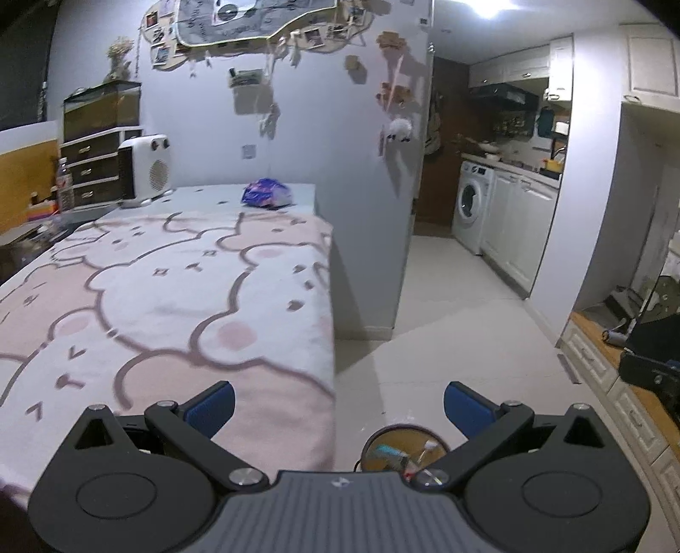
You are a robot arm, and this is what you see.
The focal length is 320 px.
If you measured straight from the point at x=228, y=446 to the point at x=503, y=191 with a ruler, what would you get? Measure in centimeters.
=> 268.1
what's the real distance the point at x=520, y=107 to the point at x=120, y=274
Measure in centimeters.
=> 332.4
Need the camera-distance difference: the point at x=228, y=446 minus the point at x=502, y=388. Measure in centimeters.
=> -111.8
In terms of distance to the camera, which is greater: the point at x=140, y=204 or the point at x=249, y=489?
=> point at x=140, y=204
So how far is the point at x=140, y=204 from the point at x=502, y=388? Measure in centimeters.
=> 166.0
